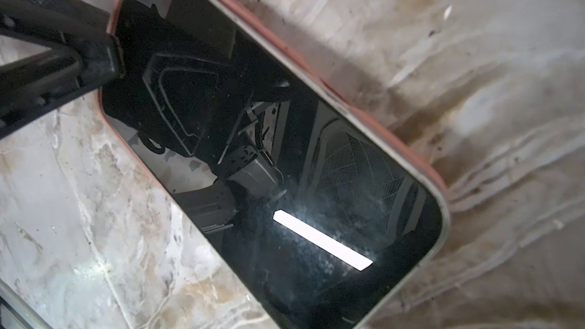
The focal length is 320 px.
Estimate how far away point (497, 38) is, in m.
0.084
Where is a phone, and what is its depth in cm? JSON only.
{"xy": [309, 196], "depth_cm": 10.0}
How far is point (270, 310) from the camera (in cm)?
11.5
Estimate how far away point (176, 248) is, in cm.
15.6
